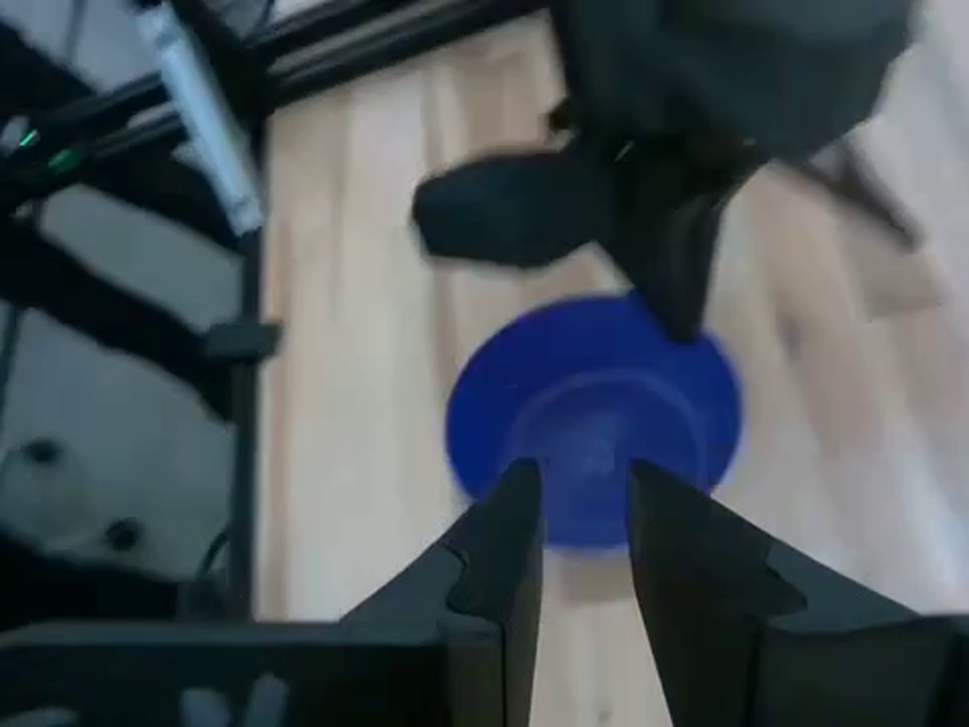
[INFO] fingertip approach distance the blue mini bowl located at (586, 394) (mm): 183
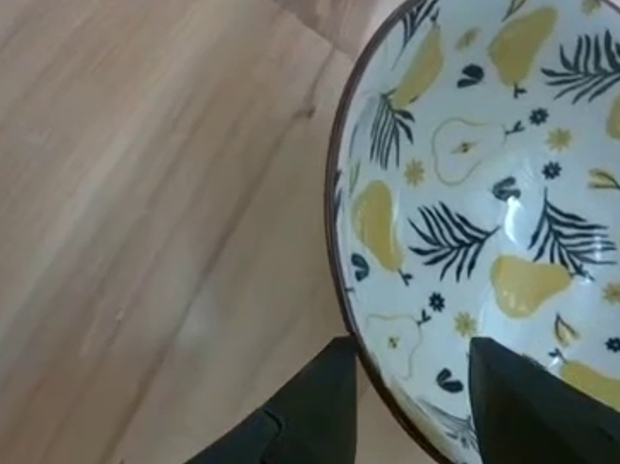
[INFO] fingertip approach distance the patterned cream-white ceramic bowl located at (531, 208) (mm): 62
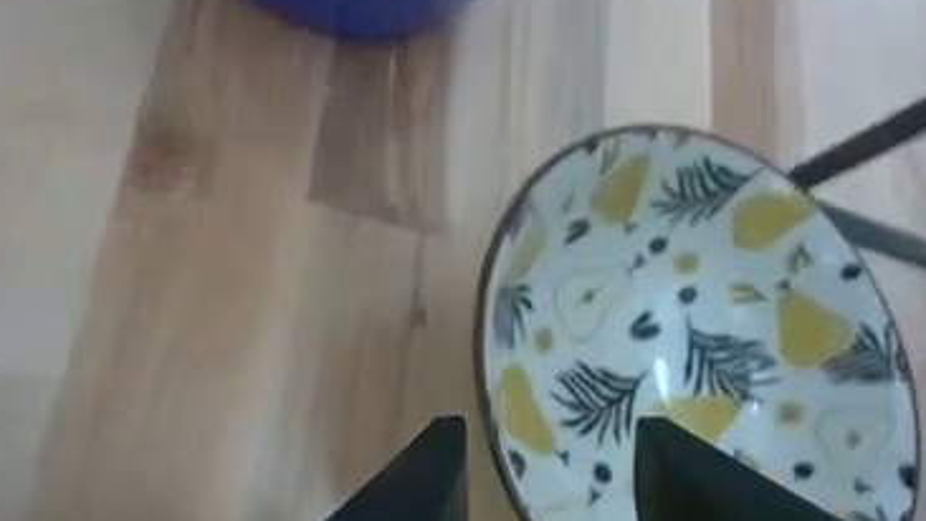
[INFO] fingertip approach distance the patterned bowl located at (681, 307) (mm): 118
